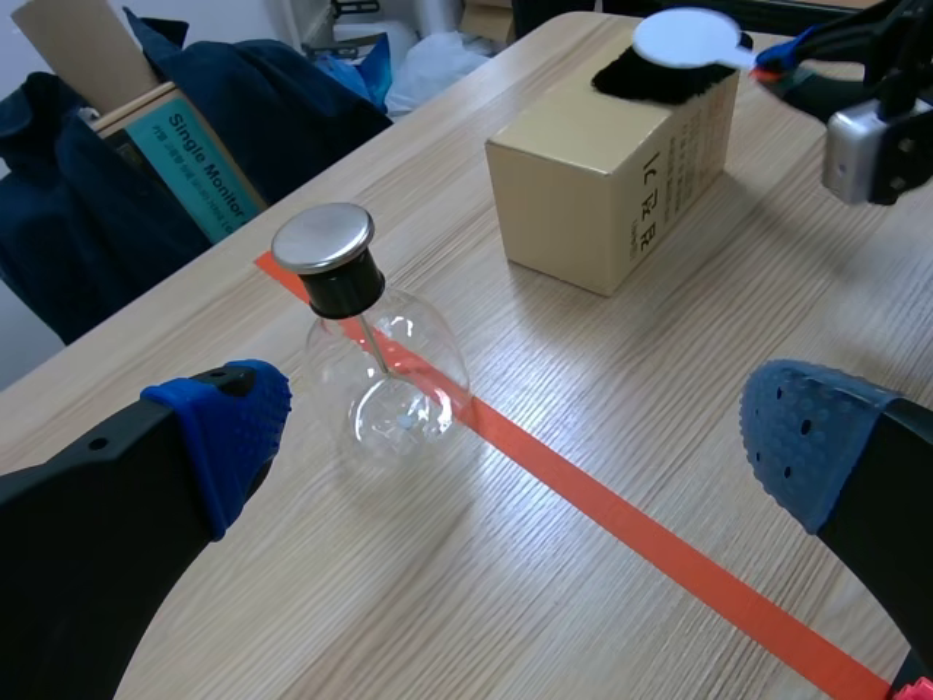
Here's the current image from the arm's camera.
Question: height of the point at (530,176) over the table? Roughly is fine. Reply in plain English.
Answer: It's 8 cm up.

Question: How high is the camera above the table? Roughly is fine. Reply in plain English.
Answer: The camera is at 30 cm.

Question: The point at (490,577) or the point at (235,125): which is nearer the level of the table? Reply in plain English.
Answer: It's the point at (490,577).

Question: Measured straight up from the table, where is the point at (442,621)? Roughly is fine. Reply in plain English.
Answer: Its height is 0 cm.

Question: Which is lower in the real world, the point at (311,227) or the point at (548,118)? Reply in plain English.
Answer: The point at (548,118) is lower.

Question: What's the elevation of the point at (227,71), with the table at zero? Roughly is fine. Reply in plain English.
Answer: Its height is 10 cm.

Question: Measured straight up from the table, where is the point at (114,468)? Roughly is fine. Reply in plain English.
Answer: Its height is 25 cm.

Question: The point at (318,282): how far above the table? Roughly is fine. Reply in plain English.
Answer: It's 14 cm up.

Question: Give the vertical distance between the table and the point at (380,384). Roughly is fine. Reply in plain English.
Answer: It's 6 cm up.

